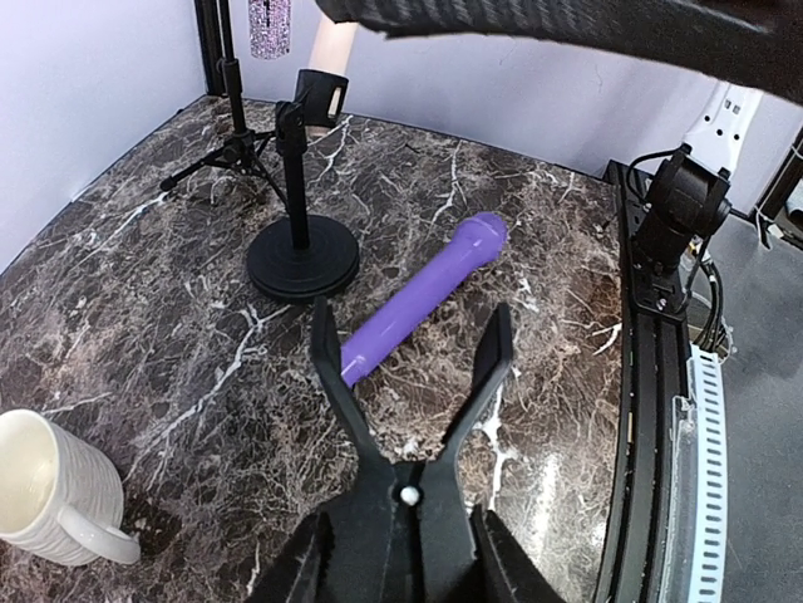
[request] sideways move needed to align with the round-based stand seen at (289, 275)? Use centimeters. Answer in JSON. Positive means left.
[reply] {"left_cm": 9.7}
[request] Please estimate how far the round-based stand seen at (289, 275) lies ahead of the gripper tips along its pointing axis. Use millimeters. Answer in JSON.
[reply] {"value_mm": 300}
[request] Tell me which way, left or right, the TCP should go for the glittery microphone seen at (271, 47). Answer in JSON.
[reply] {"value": "left"}
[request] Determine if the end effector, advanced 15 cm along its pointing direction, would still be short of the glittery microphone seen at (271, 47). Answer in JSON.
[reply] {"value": true}
